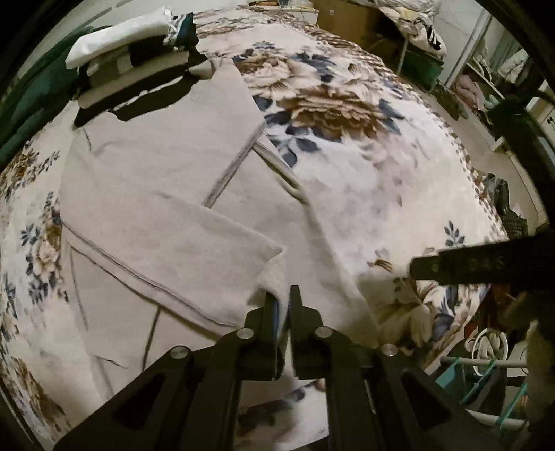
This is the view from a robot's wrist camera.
<question>Along the viewing direction, how far away is the spot at (118, 250), in cm?</question>
<answer>17.0 centimeters</answer>
<question>What's the depth of the spot at (281, 53) in this frame, in cm?</question>
<answer>31.6 centimeters</answer>
<question>The spot at (329, 232) is further than the spot at (189, 314) by how much, in cm?</question>
<answer>4.9 centimeters</answer>
